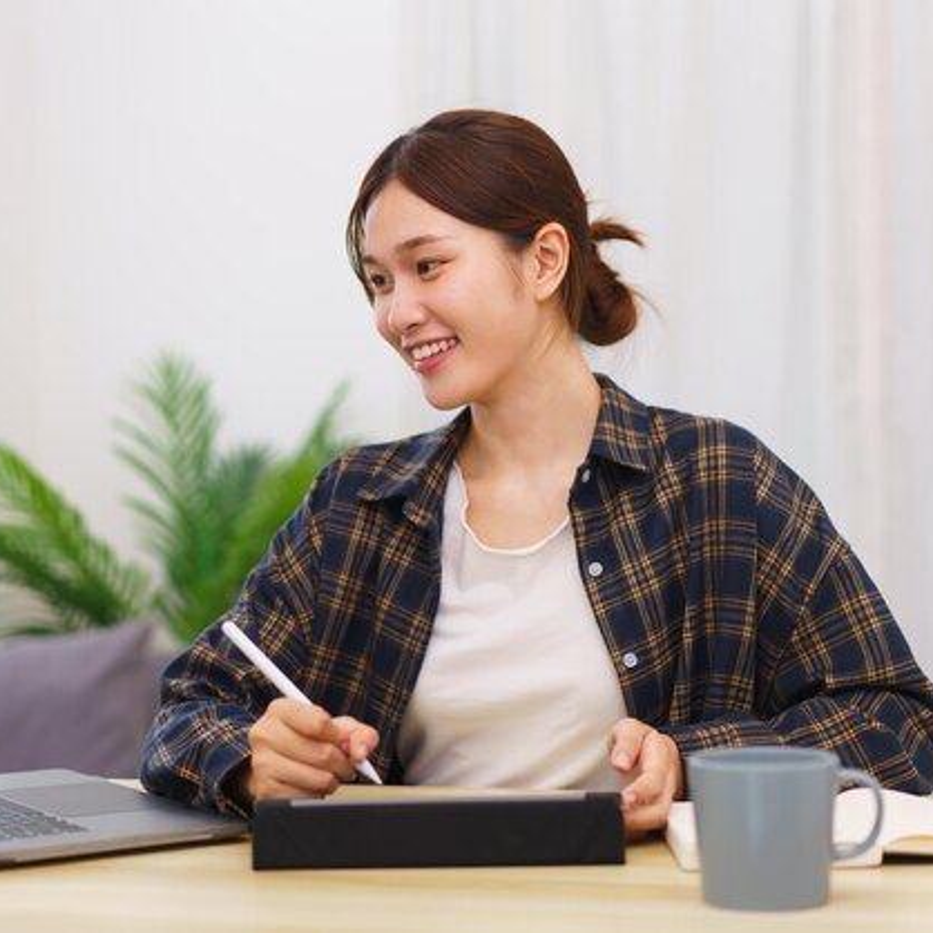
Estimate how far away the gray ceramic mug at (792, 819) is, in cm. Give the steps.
Edges: (694, 828), (882, 828)
Real size ≈ 11.7 cm
Apparent size = 882 - 694 = 188 px
Focal length ≈ 1890 px
Depth = focal length · real size / apparent size = 1890 · 11.7 / 188 = 117.6 cm
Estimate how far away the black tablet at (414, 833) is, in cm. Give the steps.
Edges: (249, 835), (624, 828)
Real size ≈ 26.8 cm
Apparent size = √((624 - 249)² + (835 - 828)²) = 375 px
Depth = focal length · real size / apparent size = 1890 · 26.8 / 375 = 135.1 cm
